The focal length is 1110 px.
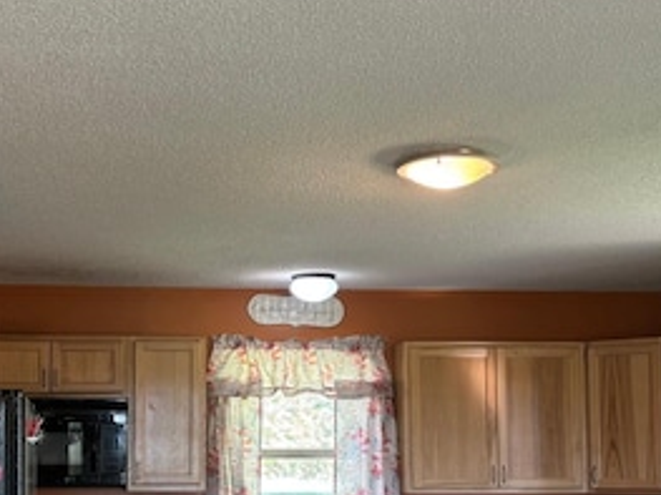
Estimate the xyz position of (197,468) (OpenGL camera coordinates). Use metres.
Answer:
(-0.67, -1.11, -5.44)

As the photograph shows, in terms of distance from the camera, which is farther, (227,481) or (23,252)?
(227,481)

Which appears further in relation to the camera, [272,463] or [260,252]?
[272,463]

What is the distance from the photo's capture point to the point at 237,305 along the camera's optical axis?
19.3 feet

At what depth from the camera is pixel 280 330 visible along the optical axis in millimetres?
5922

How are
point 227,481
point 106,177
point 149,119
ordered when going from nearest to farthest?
point 149,119 → point 106,177 → point 227,481

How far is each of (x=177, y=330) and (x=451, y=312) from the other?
1482 millimetres

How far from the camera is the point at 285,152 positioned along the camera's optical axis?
3298 millimetres

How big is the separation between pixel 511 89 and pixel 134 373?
317 centimetres

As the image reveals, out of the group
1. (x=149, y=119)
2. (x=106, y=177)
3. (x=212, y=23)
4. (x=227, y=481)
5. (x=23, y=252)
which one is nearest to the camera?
(x=212, y=23)

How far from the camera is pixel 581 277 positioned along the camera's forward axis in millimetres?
5713

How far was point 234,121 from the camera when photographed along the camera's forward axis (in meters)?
3.01

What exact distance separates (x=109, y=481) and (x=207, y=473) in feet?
2.03

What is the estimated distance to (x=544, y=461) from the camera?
224 inches

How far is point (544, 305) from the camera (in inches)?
242

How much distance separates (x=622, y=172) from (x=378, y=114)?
1.03 meters

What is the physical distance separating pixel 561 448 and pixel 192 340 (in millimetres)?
1965

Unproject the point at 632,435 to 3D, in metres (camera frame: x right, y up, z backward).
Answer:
(1.51, -0.95, -5.63)

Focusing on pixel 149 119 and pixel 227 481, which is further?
pixel 227 481

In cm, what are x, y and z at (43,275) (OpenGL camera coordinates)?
(-140, -13, -531)

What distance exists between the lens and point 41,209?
3.96 meters

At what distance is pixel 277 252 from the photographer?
483 cm

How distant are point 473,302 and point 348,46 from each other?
12.2 feet
